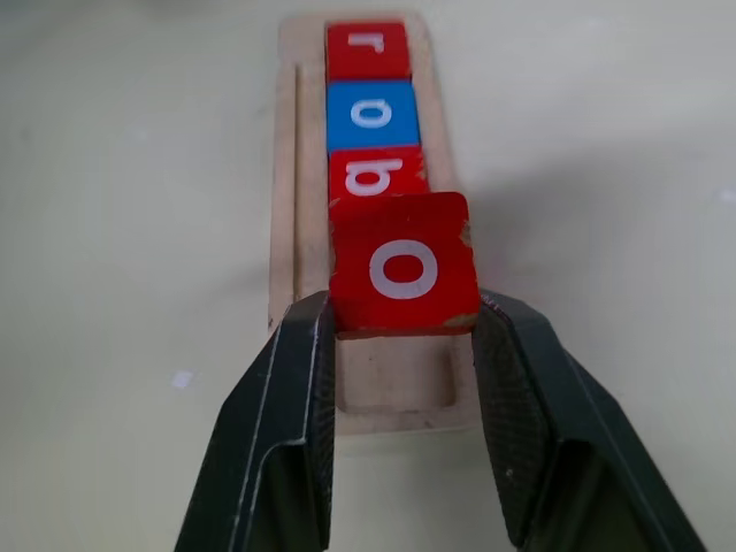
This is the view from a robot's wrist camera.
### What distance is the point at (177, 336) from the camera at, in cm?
13.9 cm

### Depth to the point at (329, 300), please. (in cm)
9.5 cm

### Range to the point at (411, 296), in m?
0.094 m

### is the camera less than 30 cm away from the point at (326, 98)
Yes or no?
Yes

